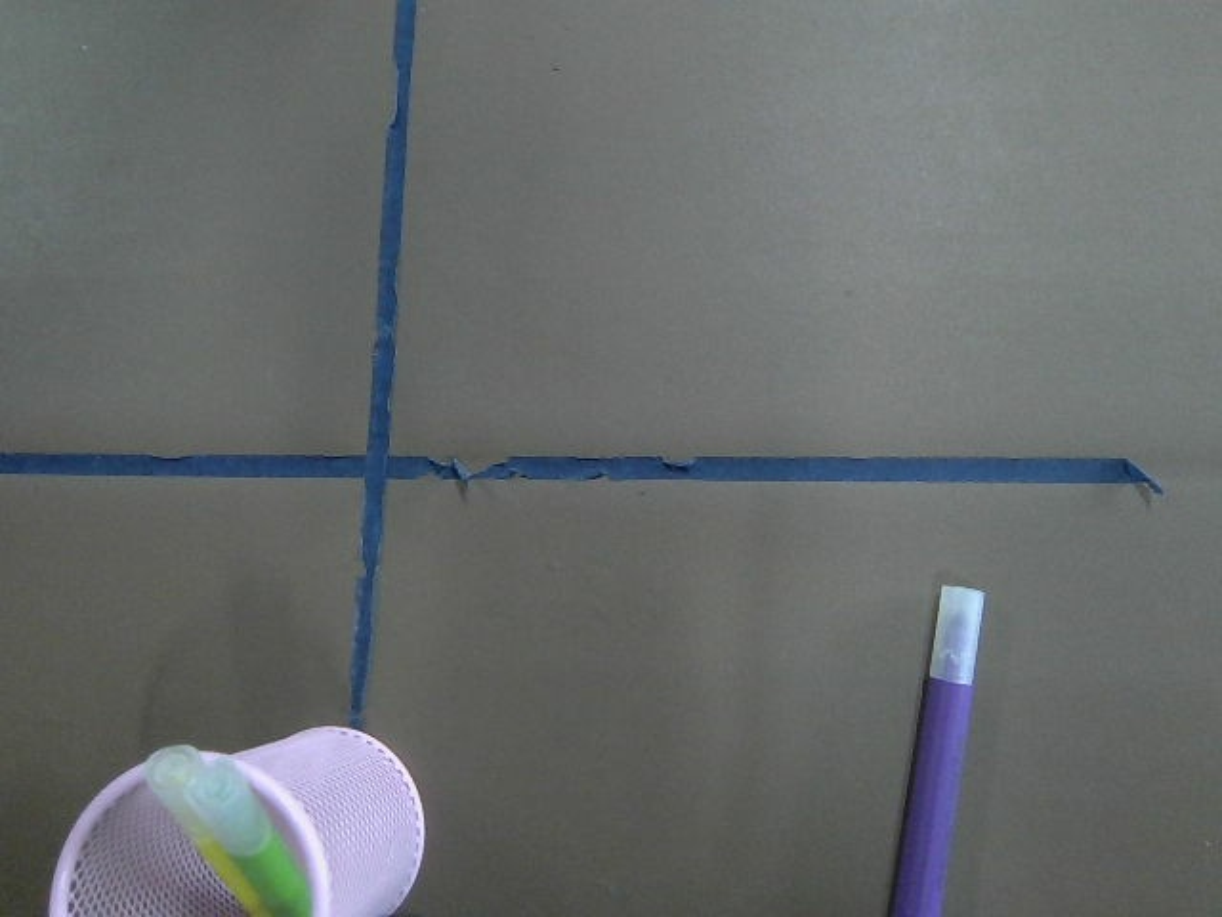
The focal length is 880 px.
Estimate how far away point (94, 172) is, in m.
0.427
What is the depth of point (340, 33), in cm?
42.2
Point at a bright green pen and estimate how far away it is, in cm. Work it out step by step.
Pixel: (222, 801)
Endpoints: (233, 857), (273, 828)
Size in the image = sqrt((273 - 233)^2 + (857 - 828)^2) = 49 px
Actual size: about 1.5 cm
Depth = focal length * actual size / size in the image = 880 * 1.5 / 49 = 26.9 cm
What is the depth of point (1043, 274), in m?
0.359
